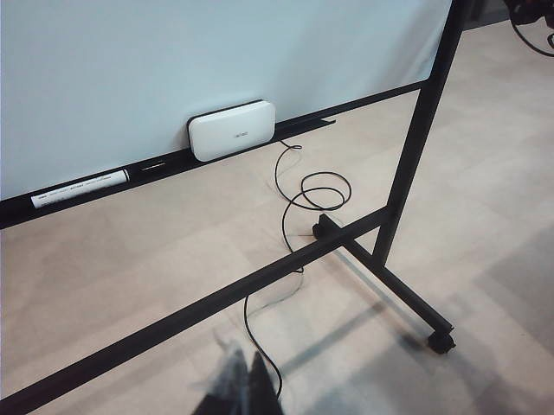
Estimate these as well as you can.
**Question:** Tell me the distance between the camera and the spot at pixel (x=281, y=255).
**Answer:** The camera is 52.3 in from the spot at pixel (x=281, y=255).

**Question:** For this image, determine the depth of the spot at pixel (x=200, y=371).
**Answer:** Estimated at 40.1 in.

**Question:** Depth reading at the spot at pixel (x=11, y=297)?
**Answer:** Roughly 45.8 in from the viewpoint.

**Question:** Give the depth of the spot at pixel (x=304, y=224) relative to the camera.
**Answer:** Approximately 57.1 in.

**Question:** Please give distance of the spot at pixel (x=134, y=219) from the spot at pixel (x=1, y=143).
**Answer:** Close to 41.9 in.

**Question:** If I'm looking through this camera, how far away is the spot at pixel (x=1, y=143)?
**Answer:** 16.1 in.

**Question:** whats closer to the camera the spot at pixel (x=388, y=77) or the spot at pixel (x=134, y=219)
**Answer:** The closer one is the spot at pixel (x=388, y=77).

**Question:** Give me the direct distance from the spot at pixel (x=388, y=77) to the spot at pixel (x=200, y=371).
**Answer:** Just about 32.7 in.

